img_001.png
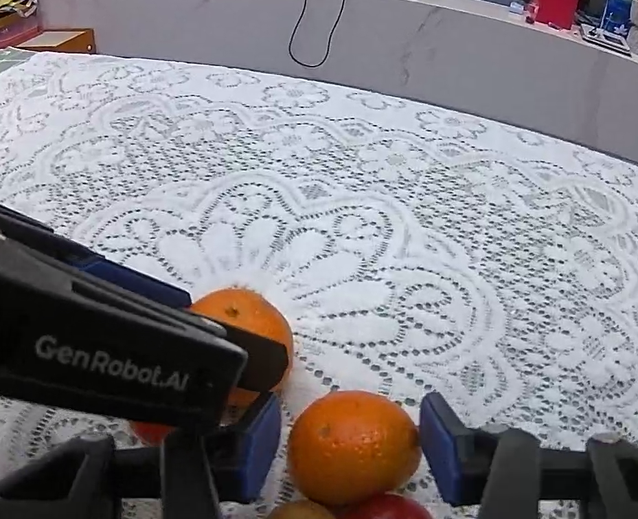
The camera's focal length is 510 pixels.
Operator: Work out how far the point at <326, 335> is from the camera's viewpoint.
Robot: ~23.5 cm
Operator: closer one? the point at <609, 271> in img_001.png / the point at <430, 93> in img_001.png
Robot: the point at <609, 271> in img_001.png
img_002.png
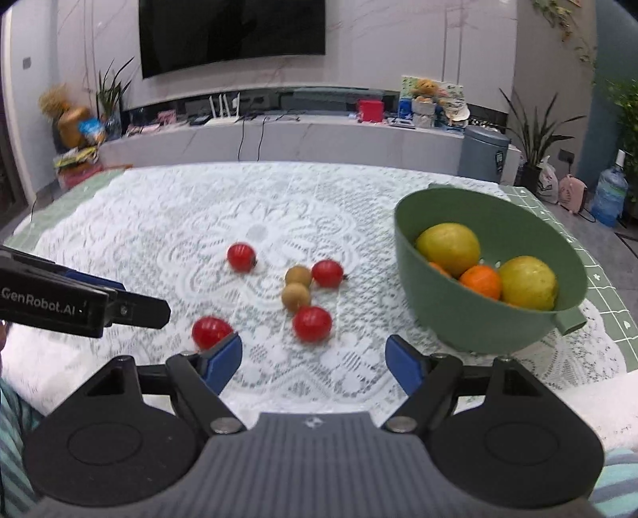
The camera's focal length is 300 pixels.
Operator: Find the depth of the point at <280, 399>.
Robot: ~20.3 cm
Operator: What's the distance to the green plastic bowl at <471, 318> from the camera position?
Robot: ~18.7 cm
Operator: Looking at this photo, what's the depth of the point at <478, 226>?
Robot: ~31.0 cm
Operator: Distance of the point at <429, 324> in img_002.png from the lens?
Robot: ~22.9 cm
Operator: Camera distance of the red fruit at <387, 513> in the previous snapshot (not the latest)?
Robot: ~14.6 cm
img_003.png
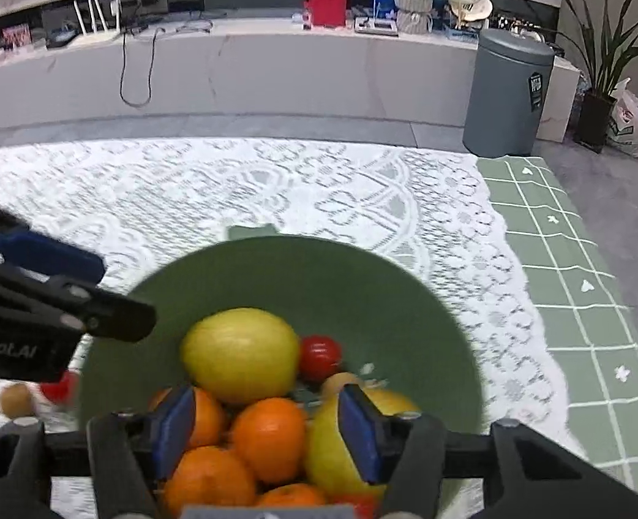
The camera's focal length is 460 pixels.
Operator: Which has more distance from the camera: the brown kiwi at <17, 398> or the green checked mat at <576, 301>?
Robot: the green checked mat
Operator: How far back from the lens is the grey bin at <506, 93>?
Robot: ~125.4 cm
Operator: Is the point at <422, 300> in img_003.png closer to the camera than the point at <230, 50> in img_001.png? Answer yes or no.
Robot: yes
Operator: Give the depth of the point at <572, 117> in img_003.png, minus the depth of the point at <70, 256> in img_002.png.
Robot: 123.8 cm
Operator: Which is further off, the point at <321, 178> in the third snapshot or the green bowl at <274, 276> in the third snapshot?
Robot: the point at <321, 178> in the third snapshot
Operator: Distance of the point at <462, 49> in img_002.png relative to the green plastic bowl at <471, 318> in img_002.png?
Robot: ~190.5 cm
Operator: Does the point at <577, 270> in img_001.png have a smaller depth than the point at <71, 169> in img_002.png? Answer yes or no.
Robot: yes
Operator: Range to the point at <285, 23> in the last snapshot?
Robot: ~150.4 cm
